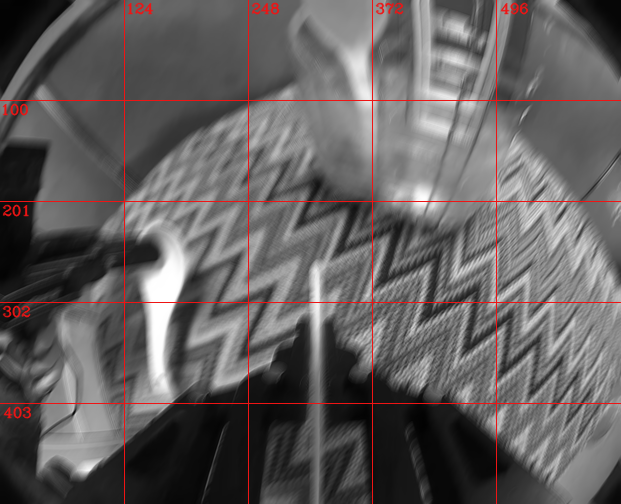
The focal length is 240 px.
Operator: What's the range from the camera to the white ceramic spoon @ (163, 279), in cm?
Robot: Maybe 12.5cm.
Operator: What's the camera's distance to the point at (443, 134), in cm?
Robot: The camera is 9.1cm from the point at (443, 134).
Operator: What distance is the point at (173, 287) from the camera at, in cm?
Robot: It's roughly 12.2cm from the lens.
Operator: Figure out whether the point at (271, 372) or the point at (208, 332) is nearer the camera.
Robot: The point at (271, 372) is nearer.
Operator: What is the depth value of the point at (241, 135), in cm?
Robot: Depth: 24.4cm.
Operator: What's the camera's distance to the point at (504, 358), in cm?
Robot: Estimated at 12.1cm.
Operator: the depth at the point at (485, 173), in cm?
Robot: I'd say 9.9cm.
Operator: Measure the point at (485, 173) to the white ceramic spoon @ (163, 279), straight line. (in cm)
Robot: Roughly 19.6cm in a straight line.
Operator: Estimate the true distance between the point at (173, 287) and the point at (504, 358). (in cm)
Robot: 22.3cm or so.
